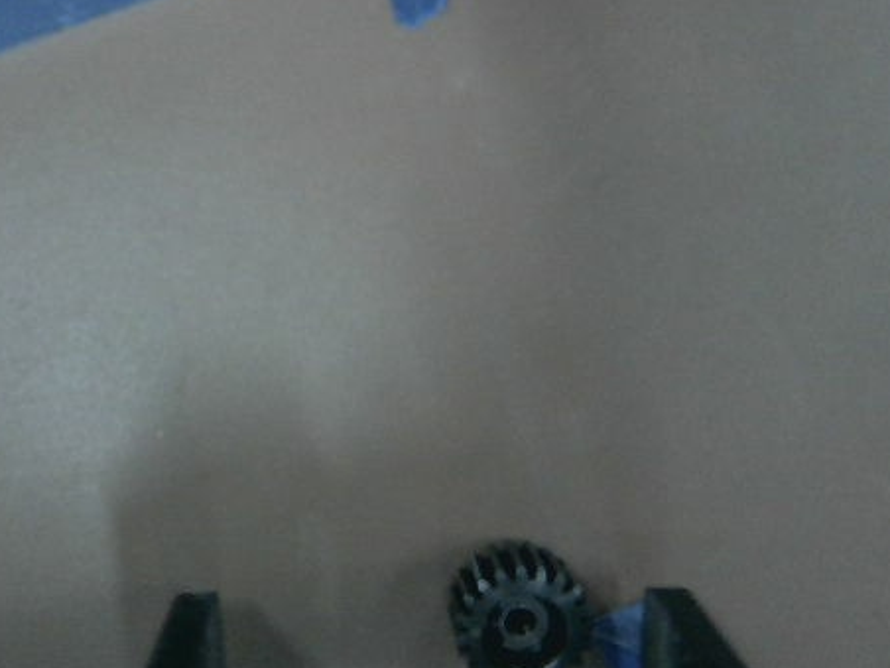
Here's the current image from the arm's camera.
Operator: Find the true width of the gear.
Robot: 23 mm
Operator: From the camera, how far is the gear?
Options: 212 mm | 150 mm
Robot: 150 mm
